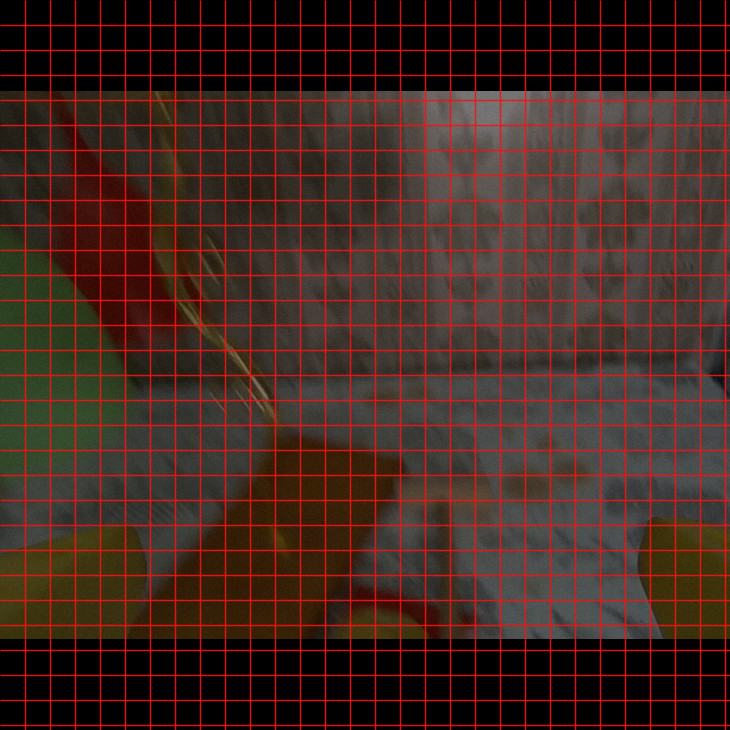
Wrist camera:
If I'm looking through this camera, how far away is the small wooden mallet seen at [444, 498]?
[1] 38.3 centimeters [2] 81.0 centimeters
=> [1] 38.3 centimeters
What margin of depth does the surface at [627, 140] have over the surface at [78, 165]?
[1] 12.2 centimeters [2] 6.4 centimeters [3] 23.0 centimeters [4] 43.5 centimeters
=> [1] 12.2 centimeters
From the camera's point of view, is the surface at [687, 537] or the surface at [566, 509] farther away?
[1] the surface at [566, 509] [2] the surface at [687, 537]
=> [1] the surface at [566, 509]
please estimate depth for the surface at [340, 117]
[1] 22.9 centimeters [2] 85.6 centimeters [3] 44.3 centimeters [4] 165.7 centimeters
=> [3] 44.3 centimeters
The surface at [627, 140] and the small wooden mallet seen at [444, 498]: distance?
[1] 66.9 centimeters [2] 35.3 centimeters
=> [2] 35.3 centimeters
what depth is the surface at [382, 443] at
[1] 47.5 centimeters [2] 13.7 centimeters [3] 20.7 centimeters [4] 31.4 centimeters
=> [1] 47.5 centimeters
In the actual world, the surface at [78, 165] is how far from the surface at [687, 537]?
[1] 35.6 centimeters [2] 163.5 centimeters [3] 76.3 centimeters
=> [1] 35.6 centimeters
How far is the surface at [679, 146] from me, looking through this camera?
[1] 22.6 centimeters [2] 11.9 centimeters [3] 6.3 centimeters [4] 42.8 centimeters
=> [4] 42.8 centimeters
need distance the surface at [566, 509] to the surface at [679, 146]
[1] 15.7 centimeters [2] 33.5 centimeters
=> [2] 33.5 centimeters
